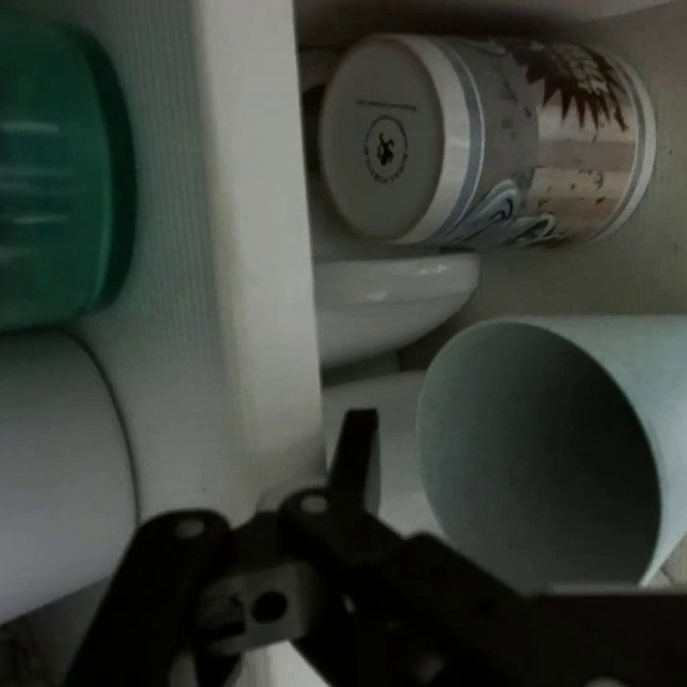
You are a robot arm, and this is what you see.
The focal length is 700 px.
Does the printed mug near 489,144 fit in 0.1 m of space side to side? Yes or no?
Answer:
yes
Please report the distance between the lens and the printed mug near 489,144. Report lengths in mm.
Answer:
roughly 231 mm
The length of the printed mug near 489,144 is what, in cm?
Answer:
roughly 13.5 cm
